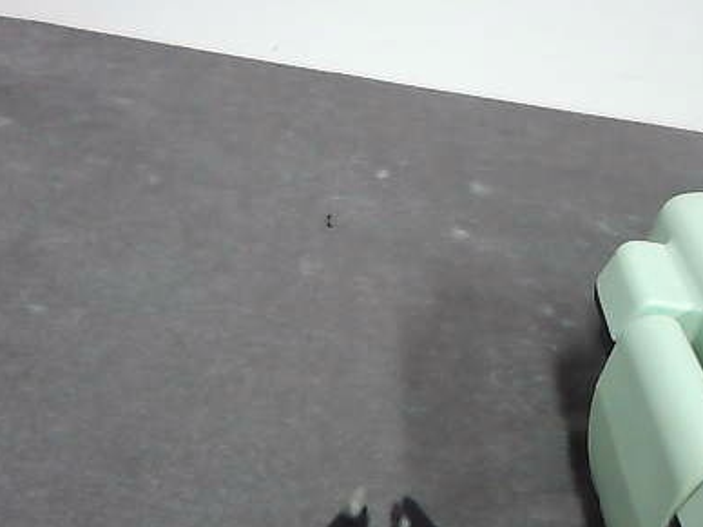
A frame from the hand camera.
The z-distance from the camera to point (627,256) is 12 inches.
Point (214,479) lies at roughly 11 inches from the camera.
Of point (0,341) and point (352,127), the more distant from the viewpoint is point (352,127).
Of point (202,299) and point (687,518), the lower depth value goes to point (687,518).
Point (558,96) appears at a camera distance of 28 inches.
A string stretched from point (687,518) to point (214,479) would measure 6 inches.
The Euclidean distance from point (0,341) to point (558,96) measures 20 inches.
